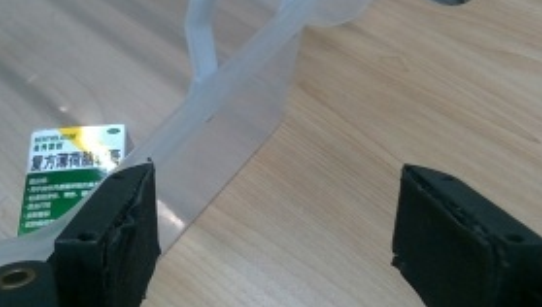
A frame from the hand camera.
[request] Less than 0.08 m from the camera: is that where the carton at (67, 177) is? Return a boolean.
[reply] false
[request] Am I right that the spot at (111, 199) is closer to the camera than the spot at (278, 224), or not? Return a boolean.
[reply] true
[request] Distance of the spot at (490, 78) relative to the carton at (67, 177)? In metres, please. Use a full sentence.
[reply] Between the carton at (67, 177) and the spot at (490, 78), the distance is 0.275 m.
